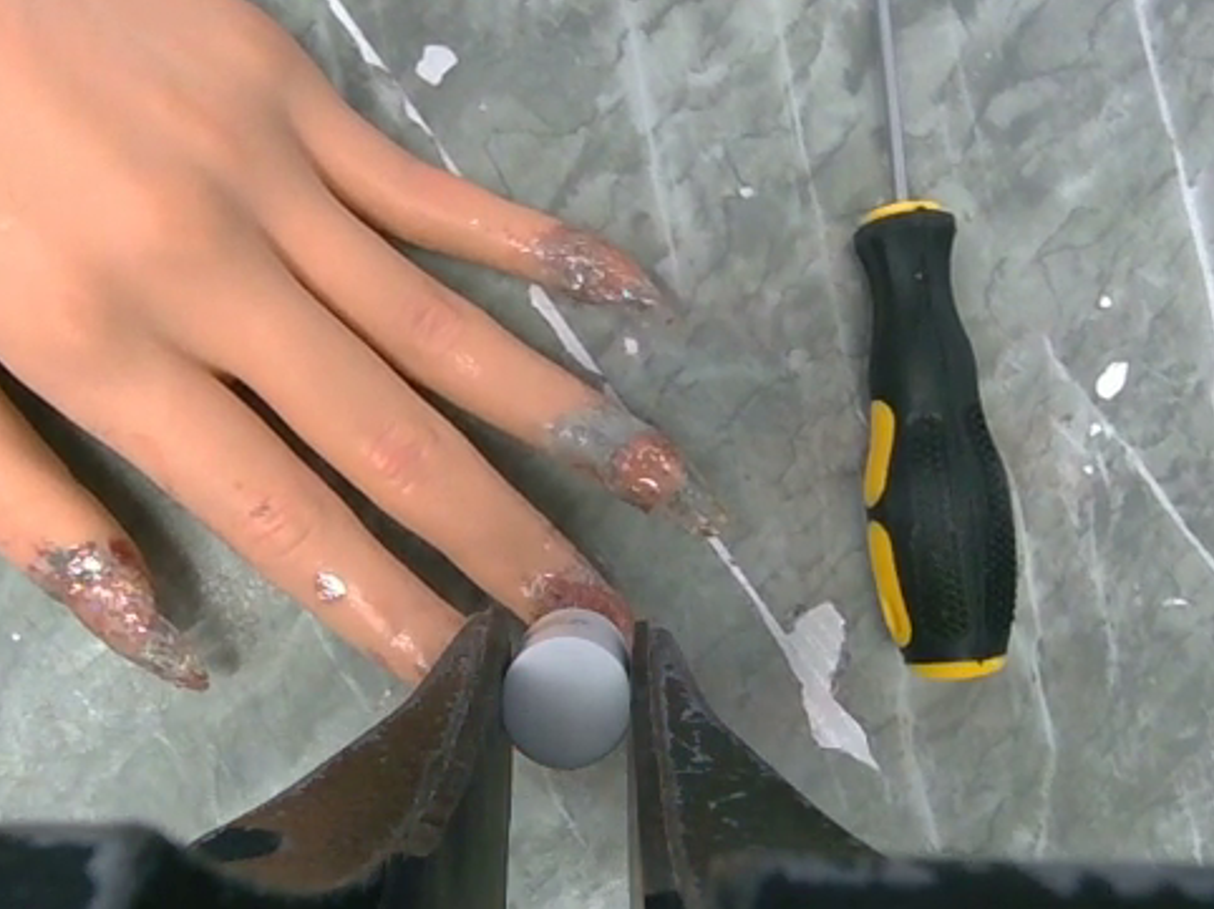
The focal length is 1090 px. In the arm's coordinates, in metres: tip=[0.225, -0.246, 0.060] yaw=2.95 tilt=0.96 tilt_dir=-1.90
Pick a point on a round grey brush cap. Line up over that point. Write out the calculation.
Round grey brush cap: pixel (565, 681)
Going straight down, the gripper lands at: (582, 645)
Gap right in the picture: about -0.006 m
Gap up in the picture: about -0.002 m
Picture right, in the arm's axes = (cos(yaw), sin(yaw)) = (cos(2.95), sin(2.95)) = (-0.982, 0.190)
Picture up, in the arm's axes = (-sin(yaw), cos(yaw)) = (-0.190, -0.982)
Move = gap right * picture right + gap up * picture up = -0.006 * (-0.982, 0.190) + (-0.002) * (-0.190, -0.982) = (0.006, 0.001) m
Target = tip + move = (0.225, -0.246) + (0.006, 0.001) = (0.231, -0.245) m
Distance to move = sqrt(0.006^2 + 0.001^2) = 0.006 m
Lined up before moving (within 0.02 m)? 0.006 < 0.02, so yes
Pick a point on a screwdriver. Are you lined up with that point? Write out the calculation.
Screwdriver: pixel (938, 479)
Going straight down, the gripper lands at: (582, 645)
Gap right in the picture: about 0.064 m
Gap up in the picture: about 0.027 m
Picture right, in the arm's axes = (cos(yaw), sin(yaw)) = (cos(2.95), sin(2.95)) = (-0.982, 0.190)
Picture up, in the arm's axes = (-sin(yaw), cos(yaw)) = (-0.190, -0.982)
Move = gap right * picture right + gap up * picture up = 0.064 * (-0.982, 0.190) + 0.027 * (-0.190, -0.982) = (-0.068, -0.014) m
Target = tip + move = (0.225, -0.246) + (-0.068, -0.014) = (0.157, -0.260) m
Distance to move = sqrt((-0.068)^2 + (-0.014)^2) = 0.069 m
Lined up (within 0.02 m)? 0.069 >= 0.02, so no
